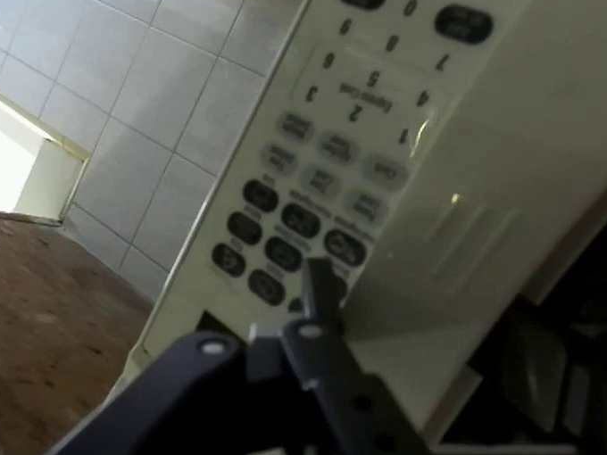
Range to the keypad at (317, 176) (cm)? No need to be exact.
21 cm.

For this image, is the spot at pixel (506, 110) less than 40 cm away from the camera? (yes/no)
Yes.

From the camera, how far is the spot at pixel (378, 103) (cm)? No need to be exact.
20 cm.

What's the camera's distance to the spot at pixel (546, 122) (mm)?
159 mm.

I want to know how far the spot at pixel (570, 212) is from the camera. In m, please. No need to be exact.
0.15 m.

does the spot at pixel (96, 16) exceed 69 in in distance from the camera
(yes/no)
No.

